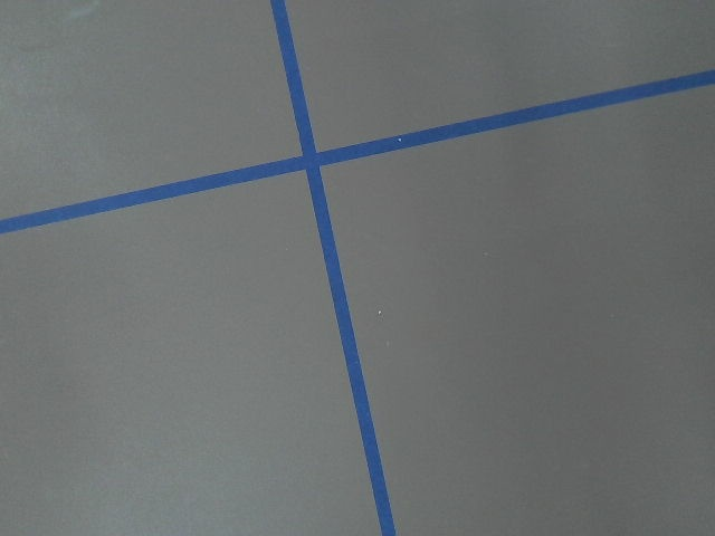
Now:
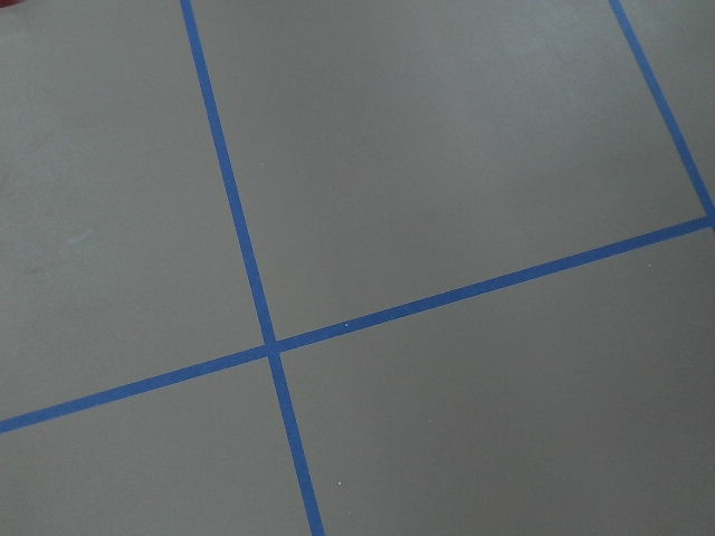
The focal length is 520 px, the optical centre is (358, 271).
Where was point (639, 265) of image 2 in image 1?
out of view
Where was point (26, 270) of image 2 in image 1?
[21, 47]
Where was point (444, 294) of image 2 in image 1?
[518, 111]
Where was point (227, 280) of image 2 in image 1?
[261, 76]
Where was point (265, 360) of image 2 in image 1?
[302, 173]
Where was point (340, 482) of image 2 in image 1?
[379, 313]
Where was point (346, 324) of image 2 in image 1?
[400, 139]
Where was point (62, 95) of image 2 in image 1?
out of view
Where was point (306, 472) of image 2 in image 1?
[343, 299]
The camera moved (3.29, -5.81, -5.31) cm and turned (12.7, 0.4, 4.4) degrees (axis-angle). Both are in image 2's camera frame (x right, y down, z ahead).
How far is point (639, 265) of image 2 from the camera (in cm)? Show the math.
In image 1: out of view, so can't triangulate
Depth by eye: about 44.8 cm
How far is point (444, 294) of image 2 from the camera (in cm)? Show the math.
In image 1: (518, 111)
Lens distortion: small
With the camera's turn undone = (518, 111) rotated by (-12.7, -0.4, -4.4) degrees = (499, 220)
Disparity in y = 220 - 294 = -74 px
Pixels from centre = 220 - 271 = -51 px
Depth = (focal length * move down - pixels from centre * move ahead) / disparity = (520 * (-5.81) - (-51) * (-5.31)) / (-74) = (-3021.2 - 270.81) / (-74) = -3292.01 / (-74) = 44.5 cm
